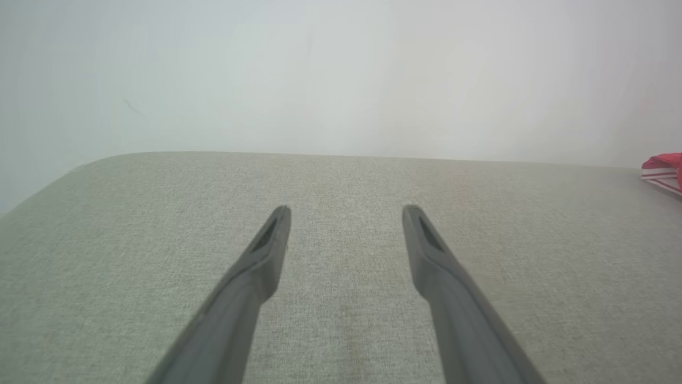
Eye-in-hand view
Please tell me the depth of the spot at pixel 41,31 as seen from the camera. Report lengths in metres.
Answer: 0.435
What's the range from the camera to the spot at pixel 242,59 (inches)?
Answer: 19.2
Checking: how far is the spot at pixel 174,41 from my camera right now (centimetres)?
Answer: 46.4
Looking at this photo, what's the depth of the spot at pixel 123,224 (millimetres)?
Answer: 247
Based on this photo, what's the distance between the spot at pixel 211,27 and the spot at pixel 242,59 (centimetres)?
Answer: 6.4
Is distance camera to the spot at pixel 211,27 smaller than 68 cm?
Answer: Yes
